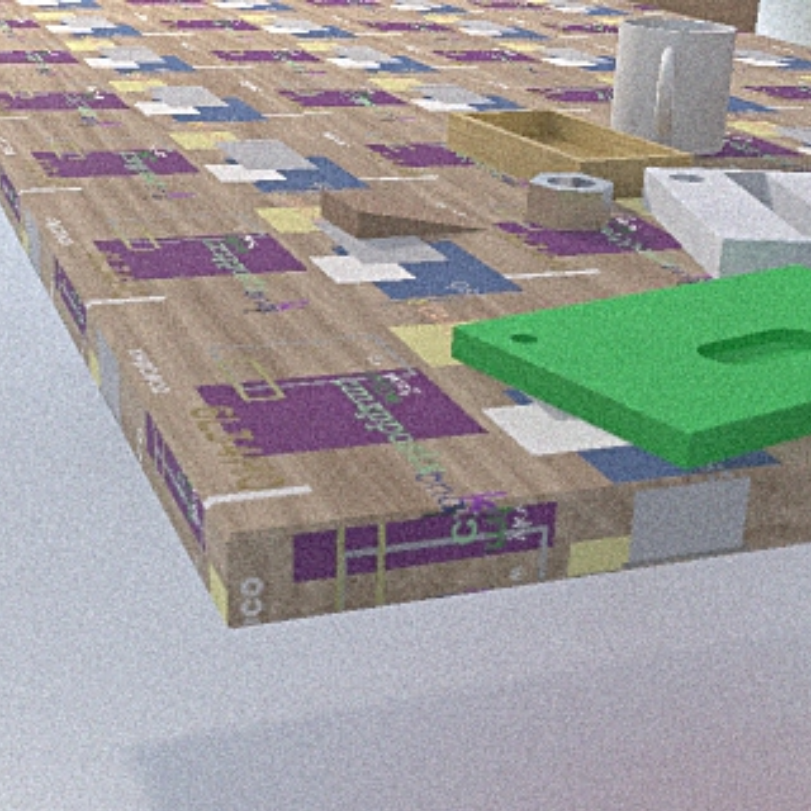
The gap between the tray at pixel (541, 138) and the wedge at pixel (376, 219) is 8 cm.
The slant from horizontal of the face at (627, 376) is 0 deg.
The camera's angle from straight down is 69 deg.
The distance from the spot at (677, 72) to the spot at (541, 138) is 9 cm.
